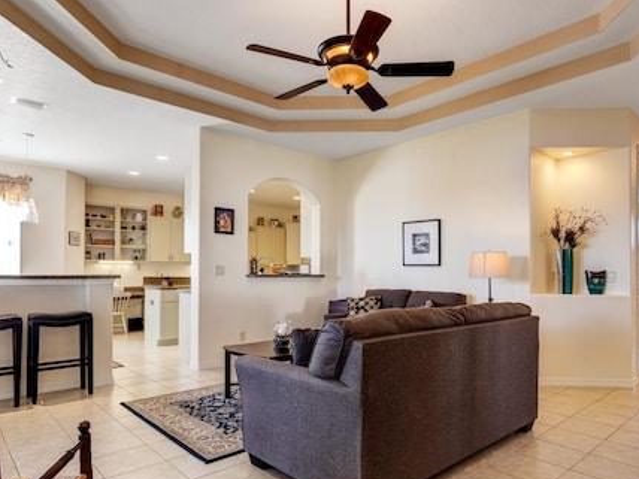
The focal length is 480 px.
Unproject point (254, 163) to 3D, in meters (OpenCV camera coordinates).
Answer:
(-0.81, -0.95, 6.01)

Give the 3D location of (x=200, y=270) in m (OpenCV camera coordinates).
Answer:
(-1.33, 0.35, 5.44)

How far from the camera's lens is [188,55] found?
14.1 ft

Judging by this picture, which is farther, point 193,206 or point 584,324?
point 193,206

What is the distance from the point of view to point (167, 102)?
4.72 m

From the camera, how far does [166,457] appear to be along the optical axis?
121 inches

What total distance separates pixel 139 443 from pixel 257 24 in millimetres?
3177

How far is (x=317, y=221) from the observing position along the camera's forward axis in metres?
6.87

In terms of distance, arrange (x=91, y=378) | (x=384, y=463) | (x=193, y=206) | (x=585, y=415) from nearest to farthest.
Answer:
1. (x=384, y=463)
2. (x=585, y=415)
3. (x=91, y=378)
4. (x=193, y=206)

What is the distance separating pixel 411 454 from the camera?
8.13ft

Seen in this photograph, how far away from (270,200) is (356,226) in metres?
4.43

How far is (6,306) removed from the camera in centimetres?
435

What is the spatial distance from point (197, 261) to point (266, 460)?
119 inches

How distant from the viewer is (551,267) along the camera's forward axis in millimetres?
5101

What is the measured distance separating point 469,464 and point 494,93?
3.37m

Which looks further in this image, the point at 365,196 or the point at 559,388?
the point at 365,196

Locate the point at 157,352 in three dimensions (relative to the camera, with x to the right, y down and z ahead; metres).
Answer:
(-2.19, 1.54, 6.52)

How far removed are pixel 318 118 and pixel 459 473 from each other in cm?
403

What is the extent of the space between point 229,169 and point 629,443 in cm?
467

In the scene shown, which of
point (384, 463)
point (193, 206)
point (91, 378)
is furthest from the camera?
point (193, 206)

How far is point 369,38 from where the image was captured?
2789mm

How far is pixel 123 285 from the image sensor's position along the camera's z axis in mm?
9385

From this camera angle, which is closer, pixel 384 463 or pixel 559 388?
pixel 384 463
